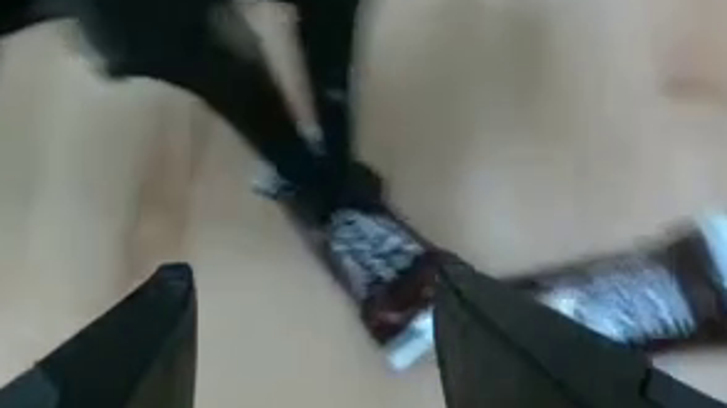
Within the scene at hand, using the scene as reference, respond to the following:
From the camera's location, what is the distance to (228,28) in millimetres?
181

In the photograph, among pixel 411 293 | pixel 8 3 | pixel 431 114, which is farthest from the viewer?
pixel 431 114

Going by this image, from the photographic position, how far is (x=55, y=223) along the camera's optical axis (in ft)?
0.78

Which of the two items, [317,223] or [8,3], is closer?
[8,3]

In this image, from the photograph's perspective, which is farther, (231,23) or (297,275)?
(297,275)

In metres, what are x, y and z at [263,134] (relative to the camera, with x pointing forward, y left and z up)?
(0.200, 0.026, 0.017)

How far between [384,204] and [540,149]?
4.6cm

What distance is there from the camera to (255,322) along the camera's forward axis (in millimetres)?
225

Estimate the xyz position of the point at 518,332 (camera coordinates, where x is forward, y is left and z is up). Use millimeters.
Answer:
(87, -16, -13)

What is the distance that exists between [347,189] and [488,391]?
0.13 metres

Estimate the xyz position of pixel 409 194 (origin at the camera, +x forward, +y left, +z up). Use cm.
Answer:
(23.2, -1.2, 0.3)

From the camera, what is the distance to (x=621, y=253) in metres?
0.22

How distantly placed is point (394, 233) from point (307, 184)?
0.091 feet

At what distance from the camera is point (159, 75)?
0.583ft

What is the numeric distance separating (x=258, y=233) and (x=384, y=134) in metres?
0.05

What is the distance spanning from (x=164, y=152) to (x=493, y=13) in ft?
0.35

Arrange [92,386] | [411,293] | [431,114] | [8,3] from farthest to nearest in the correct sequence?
[431,114] → [411,293] → [8,3] → [92,386]

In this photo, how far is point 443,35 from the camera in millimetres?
244

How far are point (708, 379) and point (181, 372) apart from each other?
16.3 cm

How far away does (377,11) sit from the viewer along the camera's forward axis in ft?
0.82

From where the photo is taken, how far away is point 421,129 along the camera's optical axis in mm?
237

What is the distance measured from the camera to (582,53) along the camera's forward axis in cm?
23.9

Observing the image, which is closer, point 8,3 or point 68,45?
point 8,3
